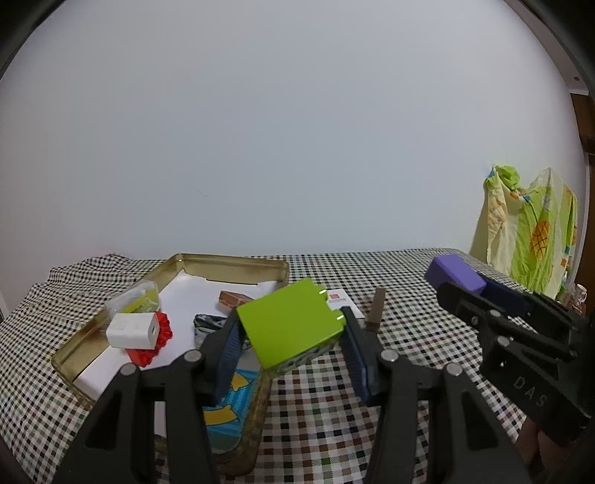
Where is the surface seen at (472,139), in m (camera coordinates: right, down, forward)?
(0.559, -0.357, 0.472)

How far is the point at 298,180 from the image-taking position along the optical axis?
46.6 cm

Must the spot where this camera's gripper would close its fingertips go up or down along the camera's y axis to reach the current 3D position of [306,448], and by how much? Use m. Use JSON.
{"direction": "down", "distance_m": 0.109}

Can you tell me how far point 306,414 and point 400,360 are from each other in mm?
129

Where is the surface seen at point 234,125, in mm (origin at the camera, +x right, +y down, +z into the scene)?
(-116, -262, 402)

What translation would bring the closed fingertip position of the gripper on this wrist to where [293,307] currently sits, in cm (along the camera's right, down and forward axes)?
(0.1, -1.0, -2.6)

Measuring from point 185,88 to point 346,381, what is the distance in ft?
1.869

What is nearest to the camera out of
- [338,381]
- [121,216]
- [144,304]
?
[338,381]

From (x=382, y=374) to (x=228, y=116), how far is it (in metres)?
0.486

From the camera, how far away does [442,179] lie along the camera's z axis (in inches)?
20.02

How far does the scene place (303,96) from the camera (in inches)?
15.54

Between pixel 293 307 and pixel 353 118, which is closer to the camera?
pixel 293 307

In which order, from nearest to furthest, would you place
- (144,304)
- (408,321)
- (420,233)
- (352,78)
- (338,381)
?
(338,381) < (144,304) < (408,321) < (352,78) < (420,233)

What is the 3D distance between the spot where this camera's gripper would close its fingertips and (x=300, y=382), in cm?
10.3

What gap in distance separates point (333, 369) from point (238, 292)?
18.4 centimetres

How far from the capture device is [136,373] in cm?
6.0

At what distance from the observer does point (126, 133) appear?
0.358 meters

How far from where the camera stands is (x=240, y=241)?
1.630ft

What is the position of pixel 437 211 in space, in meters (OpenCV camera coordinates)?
(0.413, -0.122, 0.543)

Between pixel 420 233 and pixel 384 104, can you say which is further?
pixel 420 233

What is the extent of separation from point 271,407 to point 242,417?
54 millimetres

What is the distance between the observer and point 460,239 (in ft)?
1.947

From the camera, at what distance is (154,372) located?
2.68 inches

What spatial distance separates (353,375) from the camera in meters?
0.080

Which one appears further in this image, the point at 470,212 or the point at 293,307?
the point at 470,212

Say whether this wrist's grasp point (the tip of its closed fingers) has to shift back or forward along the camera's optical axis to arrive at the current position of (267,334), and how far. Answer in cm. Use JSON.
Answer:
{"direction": "back", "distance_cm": 3.3}

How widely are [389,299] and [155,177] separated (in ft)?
1.694
